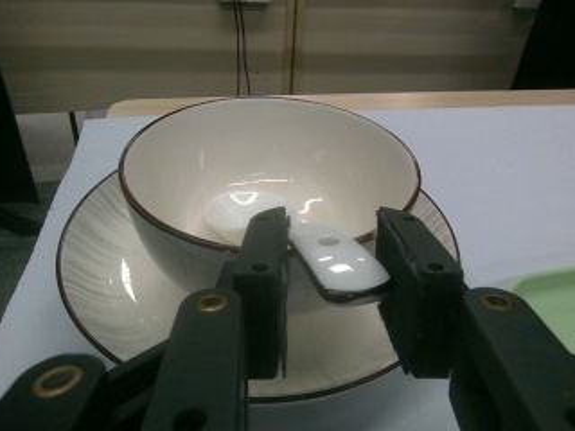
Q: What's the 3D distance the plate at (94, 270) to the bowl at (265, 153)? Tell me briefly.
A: 99 mm or so.
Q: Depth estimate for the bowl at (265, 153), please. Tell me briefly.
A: It's 209 mm away.
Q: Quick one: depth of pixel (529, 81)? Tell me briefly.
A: It's 1286 mm away.
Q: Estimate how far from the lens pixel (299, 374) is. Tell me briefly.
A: Estimated at 146 mm.
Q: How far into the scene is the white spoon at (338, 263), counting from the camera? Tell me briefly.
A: Its depth is about 88 mm.
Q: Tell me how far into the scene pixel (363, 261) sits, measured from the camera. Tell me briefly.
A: Estimated at 89 mm.
